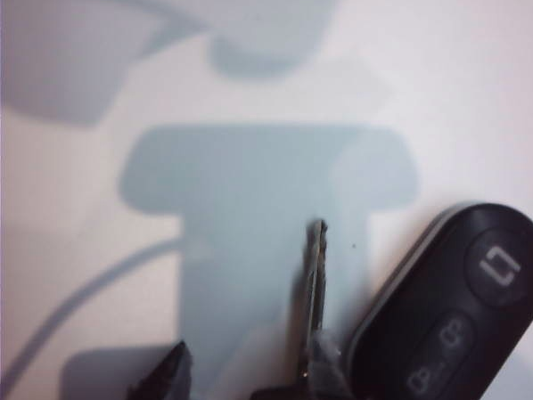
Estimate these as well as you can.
The fob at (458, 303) lands on which side, left or right, if the image is flipped side-to-side?
Left
Suppose a detector swapped the horizontal pixel positions of the fob and the thin key at (286, 392), with x growing rightward. Would the x-value it gives the thin key at (286, 392) be too large or too small?
Too large
